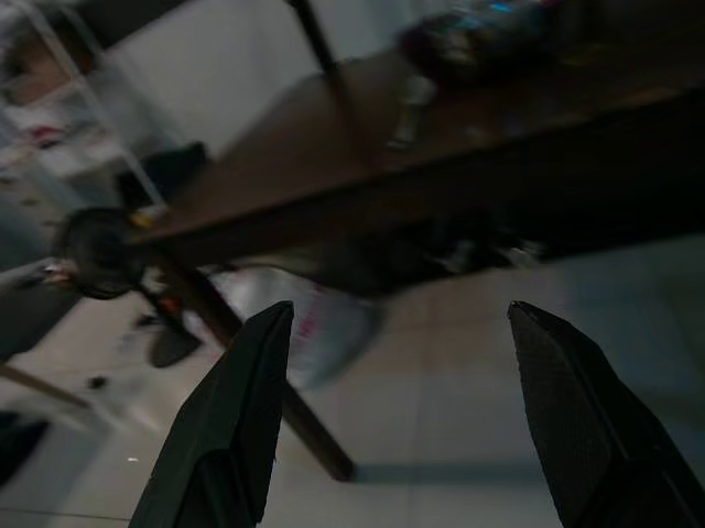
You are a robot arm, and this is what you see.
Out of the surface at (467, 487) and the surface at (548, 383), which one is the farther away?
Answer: the surface at (467, 487)
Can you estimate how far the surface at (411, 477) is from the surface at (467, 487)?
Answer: 124 millimetres
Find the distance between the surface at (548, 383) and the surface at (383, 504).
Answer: 970 millimetres
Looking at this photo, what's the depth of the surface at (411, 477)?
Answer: 949 millimetres
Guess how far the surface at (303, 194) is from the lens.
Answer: 486 millimetres
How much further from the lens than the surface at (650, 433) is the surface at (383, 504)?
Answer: 863 millimetres
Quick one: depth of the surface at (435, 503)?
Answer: 884 millimetres
